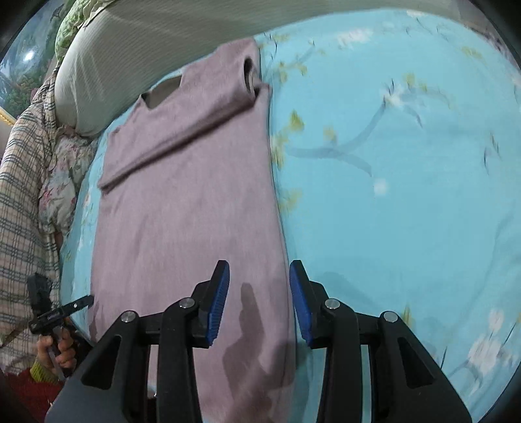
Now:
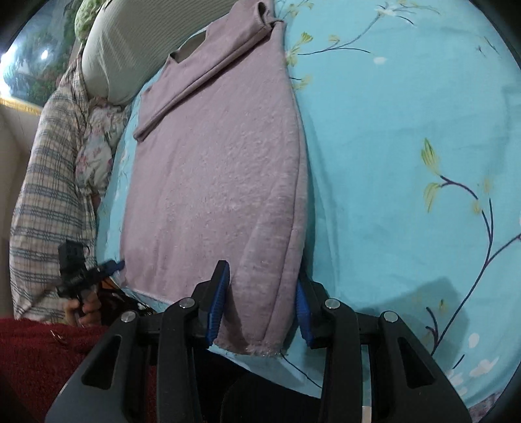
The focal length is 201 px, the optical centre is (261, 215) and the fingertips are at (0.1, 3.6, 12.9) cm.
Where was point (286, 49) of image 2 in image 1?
[271, 133]
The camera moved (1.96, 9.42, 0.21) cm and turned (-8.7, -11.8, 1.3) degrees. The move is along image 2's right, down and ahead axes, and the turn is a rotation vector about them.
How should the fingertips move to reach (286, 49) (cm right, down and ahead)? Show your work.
Match in image 1: (271, 133)
Lens distortion: too large to triangulate
Depth by eye ≈ 19.3 cm
Right of the camera ≈ 3.3 cm
Down from the camera ≈ -21.7 cm
From the fingertips = (right, down, depth) - fingertips = (3.3, -21.7, 19.3) - (0.1, 3.6, 12.9) = (3.2, -25.3, 6.4) cm
Would the fingertips close on that exact spot? no
